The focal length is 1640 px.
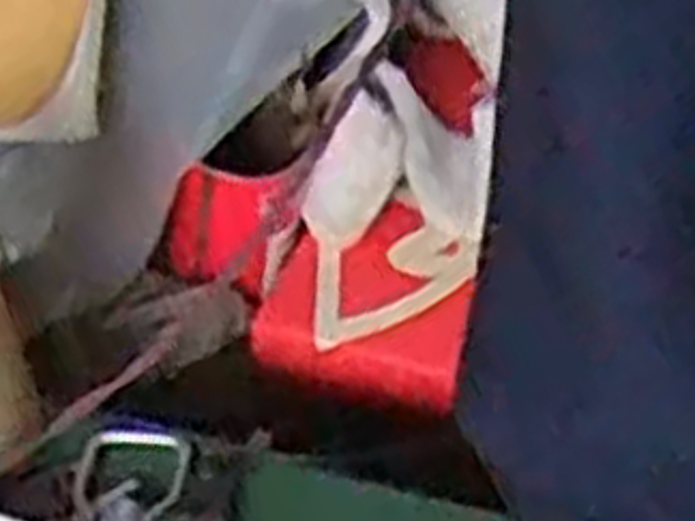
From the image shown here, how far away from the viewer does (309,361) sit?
2.433 ft

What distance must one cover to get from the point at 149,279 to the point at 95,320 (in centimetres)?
3.1

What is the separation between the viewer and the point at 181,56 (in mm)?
752

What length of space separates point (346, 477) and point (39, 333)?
0.590 feet

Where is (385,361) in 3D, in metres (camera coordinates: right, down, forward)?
(0.017, 0.045, 0.737)

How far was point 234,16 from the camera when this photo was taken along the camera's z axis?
0.751m

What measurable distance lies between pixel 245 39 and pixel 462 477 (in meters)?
0.232

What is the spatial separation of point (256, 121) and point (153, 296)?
9.6 centimetres

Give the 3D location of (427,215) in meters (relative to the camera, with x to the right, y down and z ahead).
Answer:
(0.037, -0.021, 0.770)

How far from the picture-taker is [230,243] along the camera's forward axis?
75.8 centimetres

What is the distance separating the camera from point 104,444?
65.8cm

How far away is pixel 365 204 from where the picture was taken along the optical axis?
76.4cm

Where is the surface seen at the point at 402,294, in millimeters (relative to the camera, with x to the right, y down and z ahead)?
(25, 16, 766)

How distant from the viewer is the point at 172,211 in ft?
2.432

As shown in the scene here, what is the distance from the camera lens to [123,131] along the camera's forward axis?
0.756 meters

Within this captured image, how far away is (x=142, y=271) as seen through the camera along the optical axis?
2.468 ft

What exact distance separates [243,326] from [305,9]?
0.493ft

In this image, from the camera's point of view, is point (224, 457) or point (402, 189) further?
point (402, 189)

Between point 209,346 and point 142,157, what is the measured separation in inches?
3.85

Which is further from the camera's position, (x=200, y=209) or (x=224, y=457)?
(x=200, y=209)
